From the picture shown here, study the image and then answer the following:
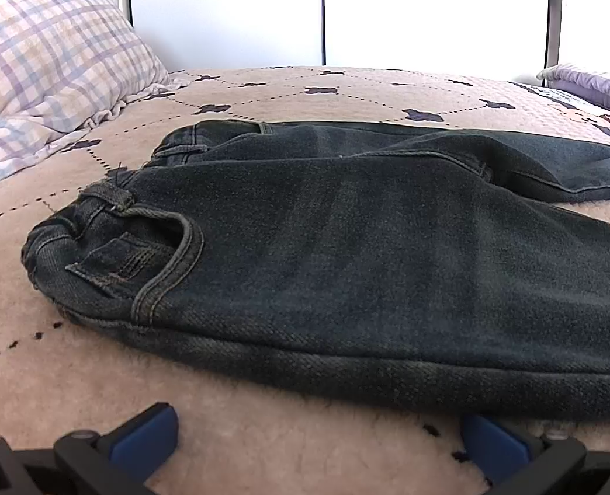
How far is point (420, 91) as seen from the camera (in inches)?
28.72

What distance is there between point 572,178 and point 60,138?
658 mm

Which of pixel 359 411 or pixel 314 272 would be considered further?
pixel 314 272

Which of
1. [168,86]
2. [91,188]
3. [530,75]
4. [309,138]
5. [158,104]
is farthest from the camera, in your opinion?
[530,75]

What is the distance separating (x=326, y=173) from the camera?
25.0 cm

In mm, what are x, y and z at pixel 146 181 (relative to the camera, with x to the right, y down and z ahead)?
(-88, -39, 232)

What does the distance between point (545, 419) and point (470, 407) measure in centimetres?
2.9

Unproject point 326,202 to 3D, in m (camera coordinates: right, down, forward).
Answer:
(0.012, -0.025, 0.238)

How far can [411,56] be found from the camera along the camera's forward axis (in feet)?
4.964

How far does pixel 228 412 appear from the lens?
142mm

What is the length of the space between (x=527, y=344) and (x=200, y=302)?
12.5 cm

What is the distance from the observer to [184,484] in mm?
115

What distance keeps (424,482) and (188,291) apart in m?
0.111

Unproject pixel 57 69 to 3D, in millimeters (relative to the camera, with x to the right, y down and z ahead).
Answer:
(-403, -306, 593)

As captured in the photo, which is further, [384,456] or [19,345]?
[19,345]

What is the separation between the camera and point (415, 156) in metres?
0.270

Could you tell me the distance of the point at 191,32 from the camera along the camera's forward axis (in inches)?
61.50

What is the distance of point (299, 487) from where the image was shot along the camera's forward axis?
4.51 inches

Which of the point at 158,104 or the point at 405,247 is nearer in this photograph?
the point at 405,247

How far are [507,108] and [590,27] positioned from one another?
6.827 feet

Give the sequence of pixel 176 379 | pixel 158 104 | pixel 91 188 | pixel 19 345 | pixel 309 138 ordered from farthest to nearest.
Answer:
1. pixel 158 104
2. pixel 309 138
3. pixel 91 188
4. pixel 19 345
5. pixel 176 379

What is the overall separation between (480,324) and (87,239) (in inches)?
7.56

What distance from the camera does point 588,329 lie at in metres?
0.149
